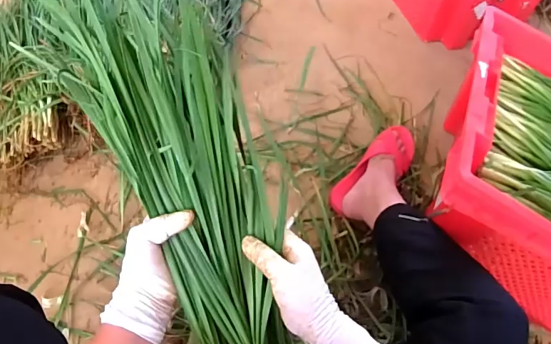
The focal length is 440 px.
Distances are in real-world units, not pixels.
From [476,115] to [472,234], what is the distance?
18.8 cm

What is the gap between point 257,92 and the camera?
3.106 feet

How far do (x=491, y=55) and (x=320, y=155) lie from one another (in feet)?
1.292

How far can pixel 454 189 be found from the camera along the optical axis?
56.6cm

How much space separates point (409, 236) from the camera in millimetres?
618

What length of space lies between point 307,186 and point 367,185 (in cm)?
12.3

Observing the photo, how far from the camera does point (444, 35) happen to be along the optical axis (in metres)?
1.061

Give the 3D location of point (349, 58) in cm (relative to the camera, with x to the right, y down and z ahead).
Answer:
(18.0, -26.7, 101.4)

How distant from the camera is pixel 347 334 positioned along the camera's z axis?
1.250 ft

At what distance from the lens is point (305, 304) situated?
39.0 centimetres

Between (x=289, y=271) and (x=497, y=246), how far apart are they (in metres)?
0.417

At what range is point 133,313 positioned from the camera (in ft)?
1.252

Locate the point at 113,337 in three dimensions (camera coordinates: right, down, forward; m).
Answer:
(-0.143, 0.151, 0.358)

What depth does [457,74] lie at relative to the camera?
106.8 centimetres

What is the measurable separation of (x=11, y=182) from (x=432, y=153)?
888 mm

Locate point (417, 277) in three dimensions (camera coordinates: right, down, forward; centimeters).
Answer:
(19.4, 13.5, 55.3)

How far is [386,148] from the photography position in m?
0.825
